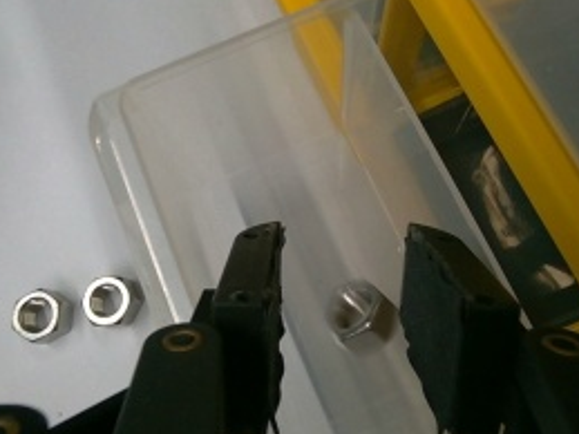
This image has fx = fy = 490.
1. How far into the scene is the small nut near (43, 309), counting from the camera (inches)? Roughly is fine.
Approximately 9 inches.
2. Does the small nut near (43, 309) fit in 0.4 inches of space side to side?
no
